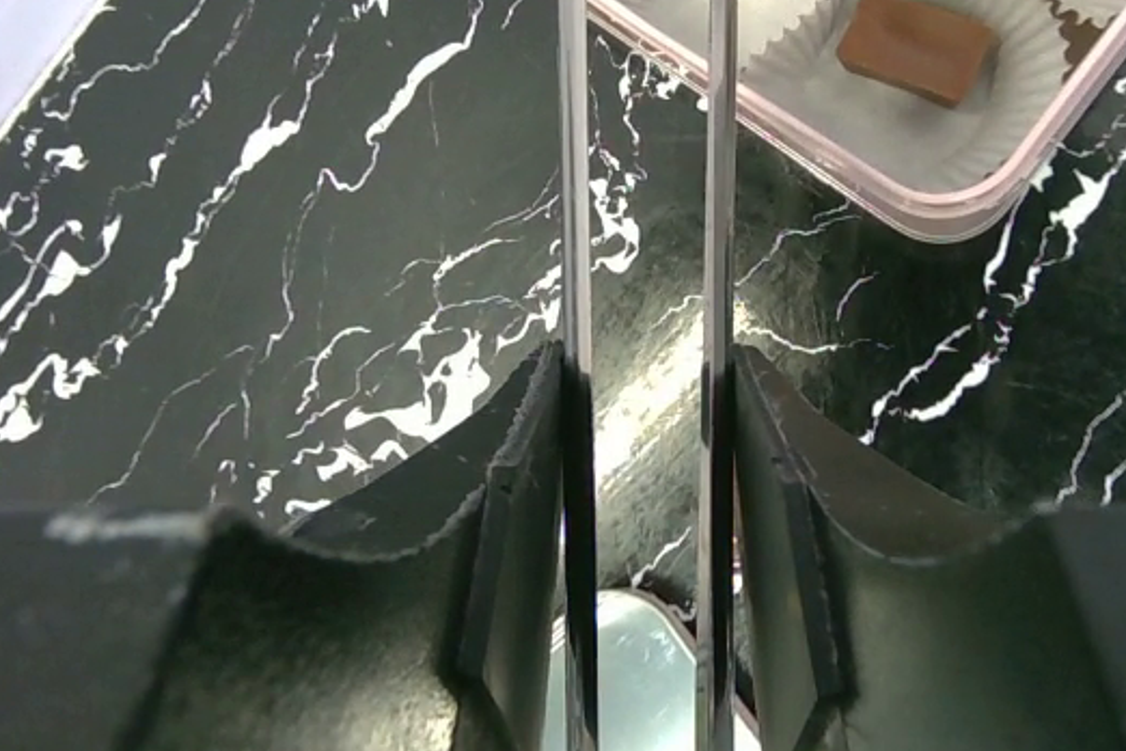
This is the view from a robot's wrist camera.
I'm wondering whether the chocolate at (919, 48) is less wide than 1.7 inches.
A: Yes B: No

A: Yes

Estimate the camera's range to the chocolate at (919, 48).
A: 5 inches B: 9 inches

B: 9 inches

